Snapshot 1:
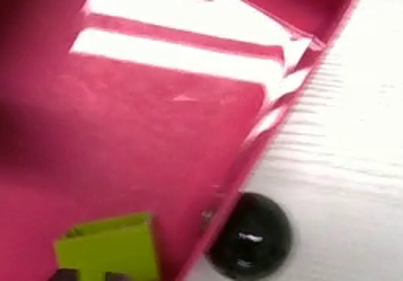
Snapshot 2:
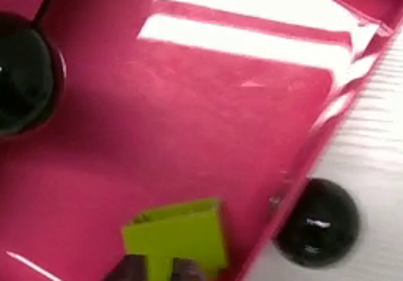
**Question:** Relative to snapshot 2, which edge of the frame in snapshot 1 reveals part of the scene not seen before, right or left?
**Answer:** right

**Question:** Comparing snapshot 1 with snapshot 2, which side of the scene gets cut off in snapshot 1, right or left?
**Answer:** left

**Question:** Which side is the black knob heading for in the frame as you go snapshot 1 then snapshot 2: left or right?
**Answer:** right

